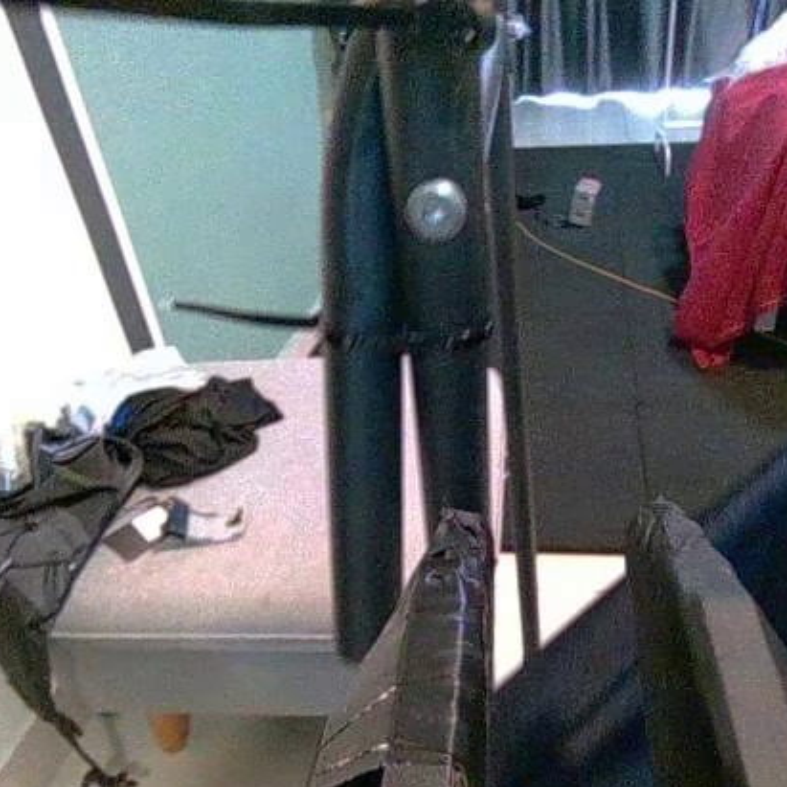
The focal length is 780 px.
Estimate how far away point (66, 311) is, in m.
1.02
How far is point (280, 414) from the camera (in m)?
0.99
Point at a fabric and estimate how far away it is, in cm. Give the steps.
Pixel: (190, 435)
Endpoints: (139, 446), (264, 398)
Size in the image = √((264 − 139)² + (446 − 398)²) = 134 px
Physical size ≈ 16.2 cm
Depth = focal length × physical size / size in the image = 780 × 16.2 / 134 = 94.3 cm
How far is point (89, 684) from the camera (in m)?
0.80
